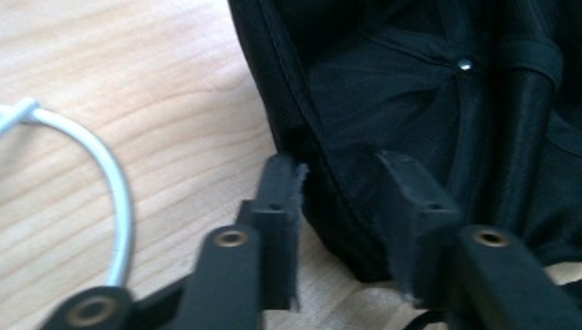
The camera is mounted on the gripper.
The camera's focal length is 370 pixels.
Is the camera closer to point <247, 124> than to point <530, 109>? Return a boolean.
false
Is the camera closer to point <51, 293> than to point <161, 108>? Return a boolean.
true
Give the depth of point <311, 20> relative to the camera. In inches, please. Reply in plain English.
Point <311, 20> is at a depth of 6.2 in.
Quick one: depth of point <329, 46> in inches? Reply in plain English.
The camera sees point <329, 46> at a depth of 6.8 in.
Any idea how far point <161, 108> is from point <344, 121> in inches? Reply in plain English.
The Euclidean distance from point <161, 108> to point <344, 121> measures 3.2 in.
